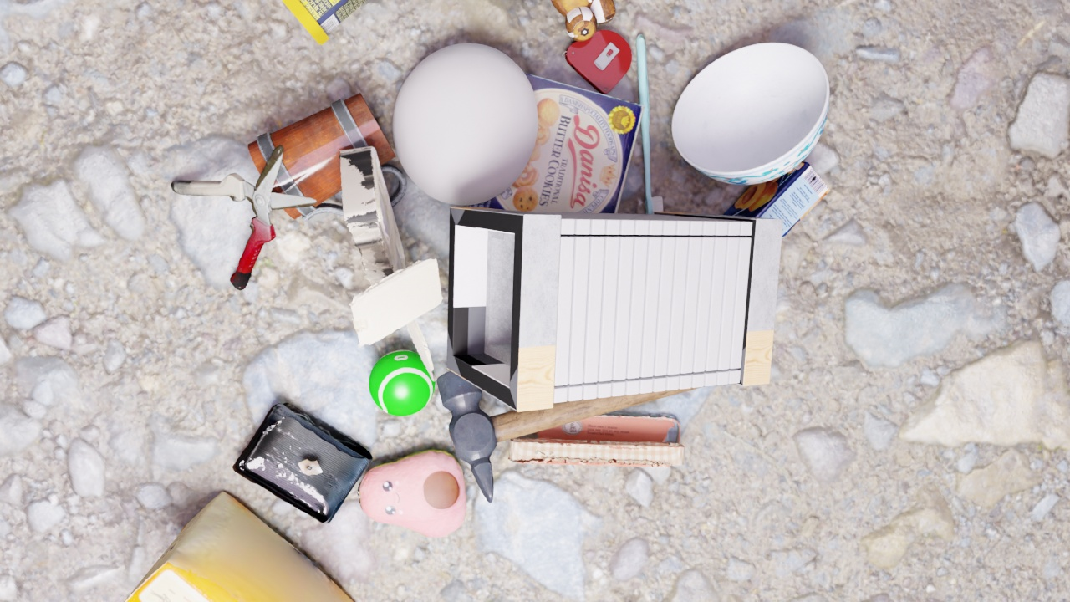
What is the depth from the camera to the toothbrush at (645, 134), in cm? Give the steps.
Edge pixels: (639, 34), (654, 212)
Physical size across the line of sight ≈ 17.8 cm
Size in pixels = √((654 − 639)² + (212 − 34)²) = 179 px
Focal length ≈ 770 px
Distance from the camera = focal length × physical size / size in pixels = 770 × 17.8 / 179 = 76.6 cm
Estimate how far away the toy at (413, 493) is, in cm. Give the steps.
Edge pixels: (359, 493), (466, 493)
Physical size across the line of sight ≈ 11.0 cm
Size in pixels = 466 − 359 = 107 px
Distance from the camera = focal length × physical size / size in pixels = 770 × 11.0 / 107 = 79.2 cm
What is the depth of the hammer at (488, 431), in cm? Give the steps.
Edge pixels: (452, 442), (675, 461)
Physical size across the line of sight ≈ 22.5 cm
Size in pixels = √((675 − 452)² + (461 − 442)²) = 224 px
Distance from the camera = focal length × physical size / size in pixels = 770 × 22.5 / 224 = 77.3 cm
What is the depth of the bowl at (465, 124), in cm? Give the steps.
Edge pixels: (465, 43), (465, 205)
Physical size across the line of sight ≈ 14.9 cm
Size in pixels = 205 − 43 = 162 px
Distance from the camera = focal length × physical size / size in pixels = 770 × 14.9 / 162 = 70.8 cm
